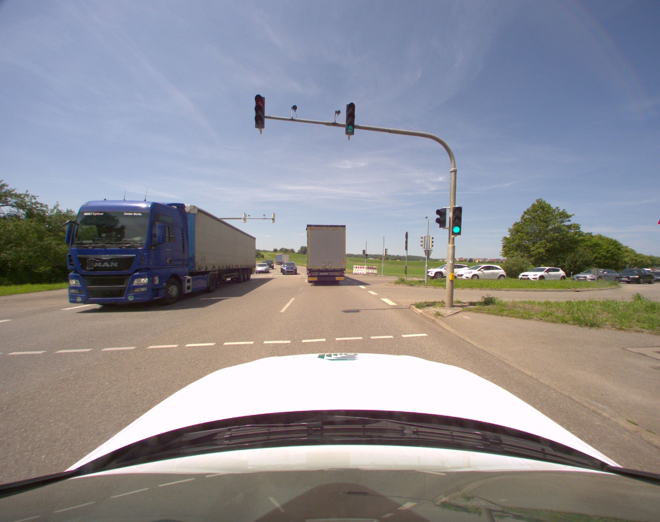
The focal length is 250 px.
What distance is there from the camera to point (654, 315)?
574 centimetres

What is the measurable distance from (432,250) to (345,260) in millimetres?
6059

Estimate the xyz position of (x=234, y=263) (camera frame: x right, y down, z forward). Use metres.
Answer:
(-6.75, 0.28, 16.70)

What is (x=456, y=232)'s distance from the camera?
751 cm

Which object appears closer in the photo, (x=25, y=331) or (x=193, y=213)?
(x=25, y=331)

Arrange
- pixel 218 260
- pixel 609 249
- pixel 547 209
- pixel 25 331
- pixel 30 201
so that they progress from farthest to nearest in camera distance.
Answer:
pixel 609 249 → pixel 547 209 → pixel 30 201 → pixel 218 260 → pixel 25 331

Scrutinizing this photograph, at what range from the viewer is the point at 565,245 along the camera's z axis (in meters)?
31.6

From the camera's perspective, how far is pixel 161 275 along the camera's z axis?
8.53 m

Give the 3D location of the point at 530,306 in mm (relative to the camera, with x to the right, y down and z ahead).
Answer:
(5757, 1351, 7256)

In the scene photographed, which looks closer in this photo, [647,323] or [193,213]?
[647,323]

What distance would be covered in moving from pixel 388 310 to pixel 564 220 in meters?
38.4

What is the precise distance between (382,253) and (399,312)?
2238 centimetres

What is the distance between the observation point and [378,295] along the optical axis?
11.5 m

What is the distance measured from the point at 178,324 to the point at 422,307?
6.75 meters

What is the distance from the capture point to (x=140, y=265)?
8.39m

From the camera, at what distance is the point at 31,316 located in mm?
7329

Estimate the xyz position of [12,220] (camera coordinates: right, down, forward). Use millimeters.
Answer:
(-21589, -2606, 16561)

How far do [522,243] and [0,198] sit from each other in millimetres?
51195

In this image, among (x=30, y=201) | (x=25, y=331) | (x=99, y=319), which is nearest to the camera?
(x=25, y=331)

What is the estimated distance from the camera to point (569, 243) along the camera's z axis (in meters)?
33.2

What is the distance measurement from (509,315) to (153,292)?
11.1 metres

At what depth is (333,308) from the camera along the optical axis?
8391 millimetres
